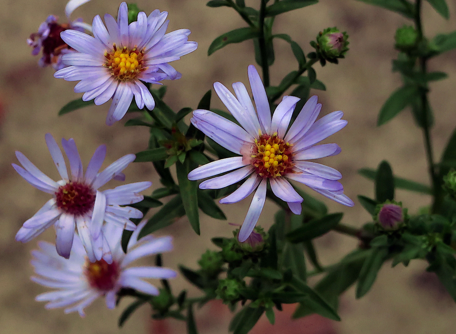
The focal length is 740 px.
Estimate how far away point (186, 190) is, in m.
0.138
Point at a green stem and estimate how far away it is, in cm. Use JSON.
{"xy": [292, 80], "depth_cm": 15.0}
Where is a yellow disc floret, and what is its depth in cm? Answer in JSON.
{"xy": [271, 156], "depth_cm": 13.5}
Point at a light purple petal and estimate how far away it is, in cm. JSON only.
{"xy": [260, 100], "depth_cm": 13.3}
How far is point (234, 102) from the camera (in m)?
0.133
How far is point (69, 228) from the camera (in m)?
0.135
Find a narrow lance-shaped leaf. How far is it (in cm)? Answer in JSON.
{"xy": [188, 193], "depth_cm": 13.8}
